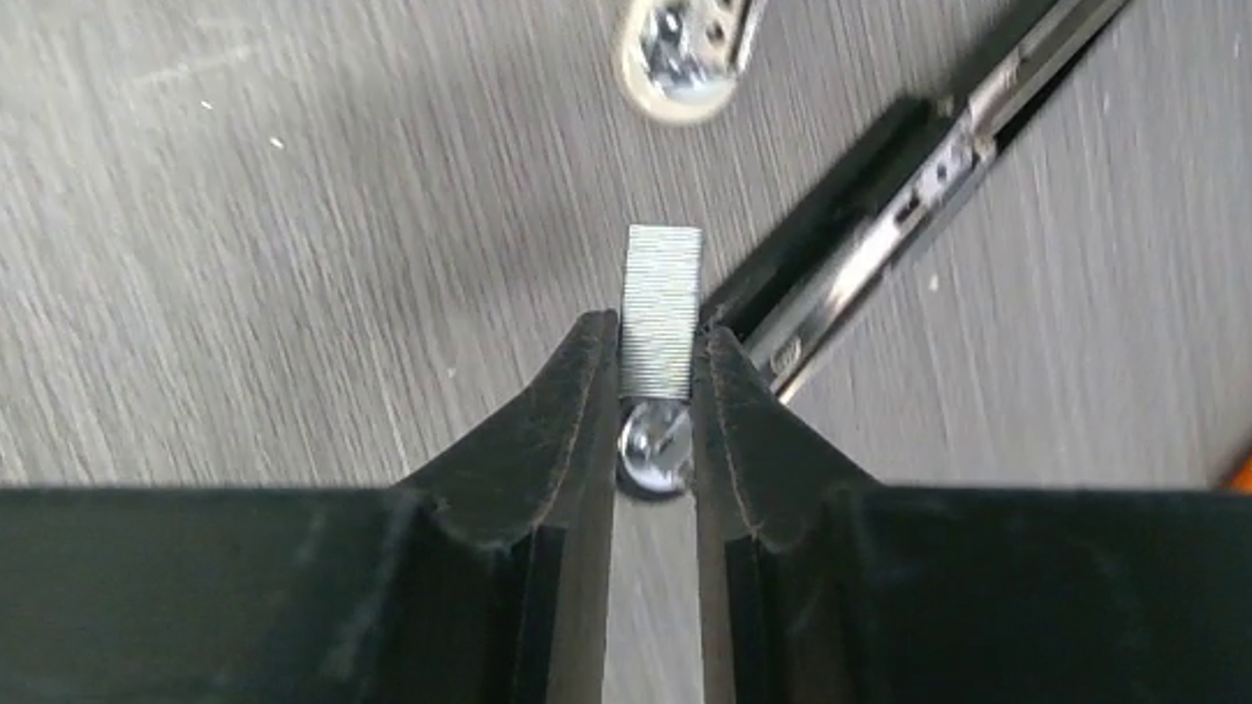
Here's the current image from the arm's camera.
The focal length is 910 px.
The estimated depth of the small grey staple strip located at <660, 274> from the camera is 146 mm.
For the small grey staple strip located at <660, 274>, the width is 12 mm.
